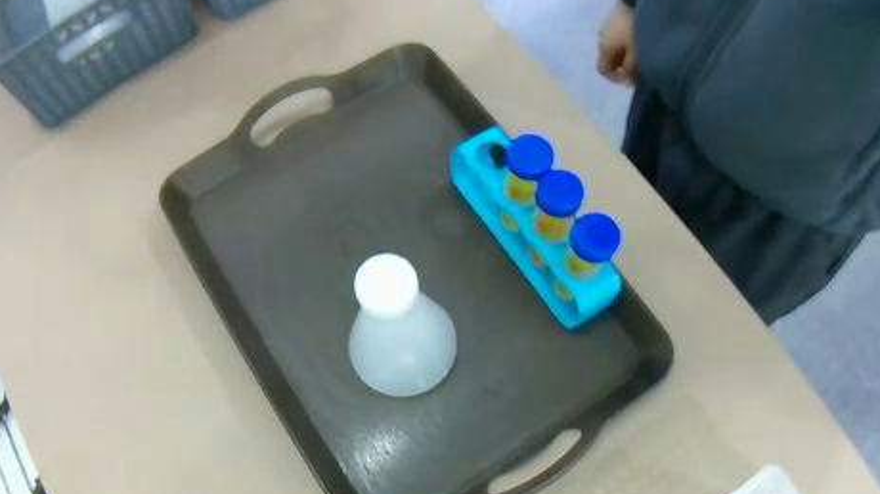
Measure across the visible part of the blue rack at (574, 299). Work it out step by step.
Actual span ≈ 17.4 cm
Opposite edges: (464, 144), (600, 311)
Span in the image = √((600 - 464)² + (311 - 144)²) = 215 px
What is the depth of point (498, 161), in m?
0.55
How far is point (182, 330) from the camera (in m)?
0.56
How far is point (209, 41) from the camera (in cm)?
65.5
